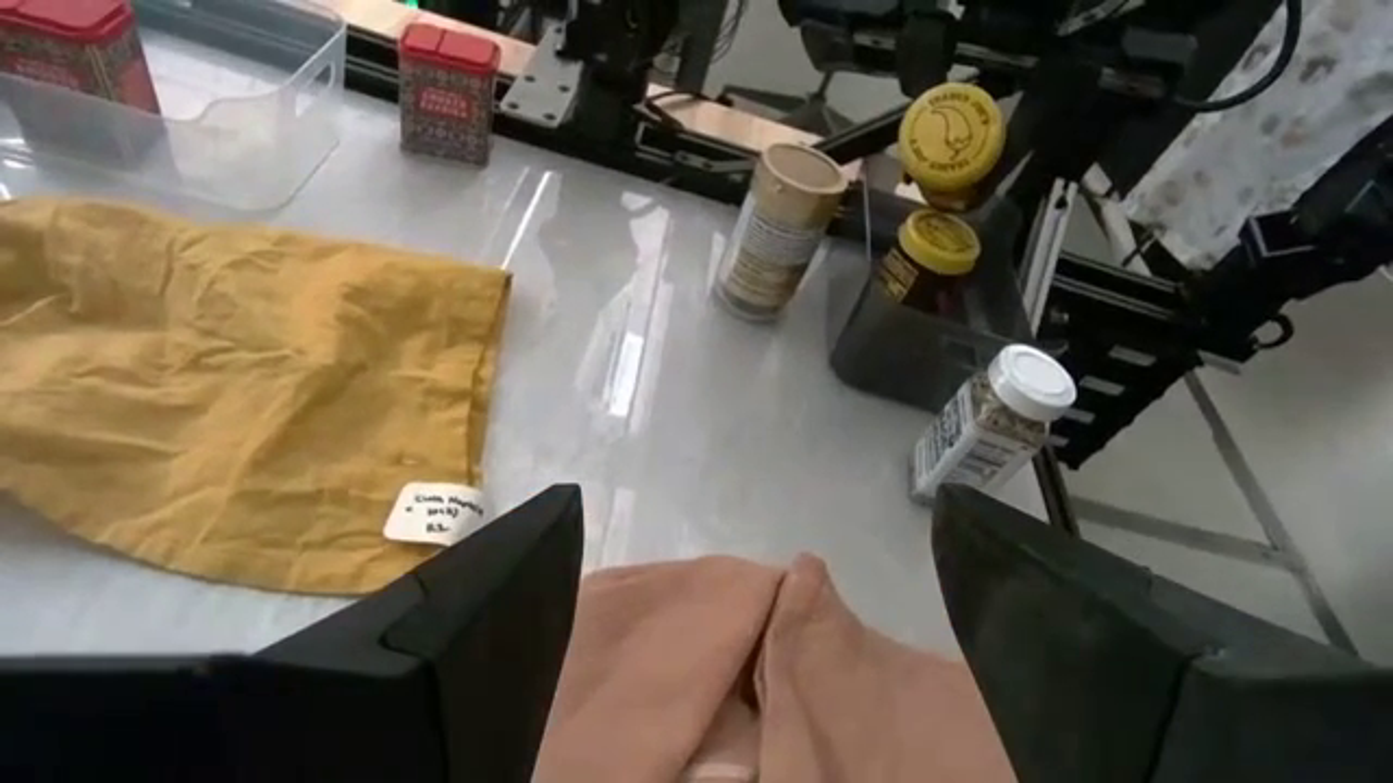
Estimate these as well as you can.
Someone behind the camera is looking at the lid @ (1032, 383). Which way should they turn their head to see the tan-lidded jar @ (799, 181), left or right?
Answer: left
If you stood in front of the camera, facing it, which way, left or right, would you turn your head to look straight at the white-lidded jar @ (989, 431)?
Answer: left
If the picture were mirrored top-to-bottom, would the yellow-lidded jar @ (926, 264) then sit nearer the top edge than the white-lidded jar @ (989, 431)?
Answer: no
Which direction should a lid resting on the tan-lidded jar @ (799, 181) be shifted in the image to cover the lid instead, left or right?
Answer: right
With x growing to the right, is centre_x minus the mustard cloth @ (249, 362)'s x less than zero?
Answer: no
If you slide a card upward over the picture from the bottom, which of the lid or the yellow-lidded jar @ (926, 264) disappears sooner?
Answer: the lid
